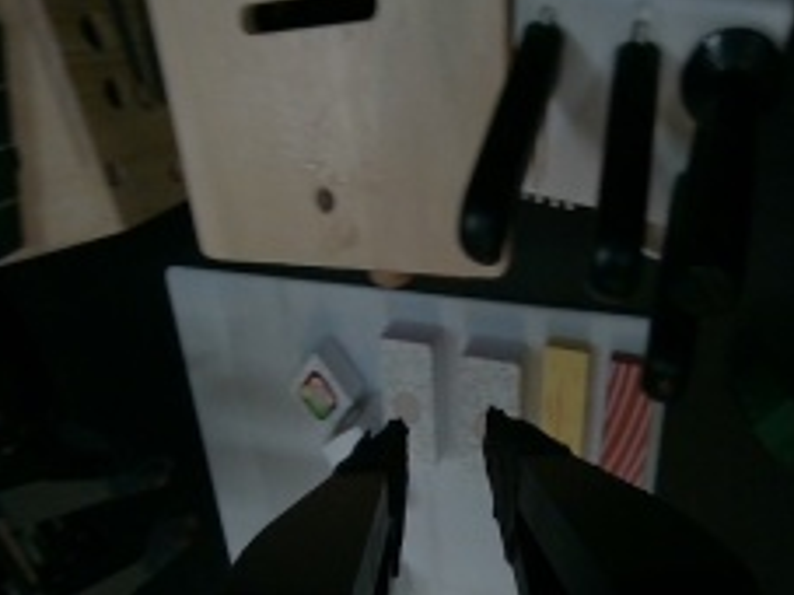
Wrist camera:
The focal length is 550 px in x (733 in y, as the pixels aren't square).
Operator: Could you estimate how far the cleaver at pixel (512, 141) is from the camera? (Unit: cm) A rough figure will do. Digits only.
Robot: 14
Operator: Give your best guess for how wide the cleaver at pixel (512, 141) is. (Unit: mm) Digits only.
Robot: 11
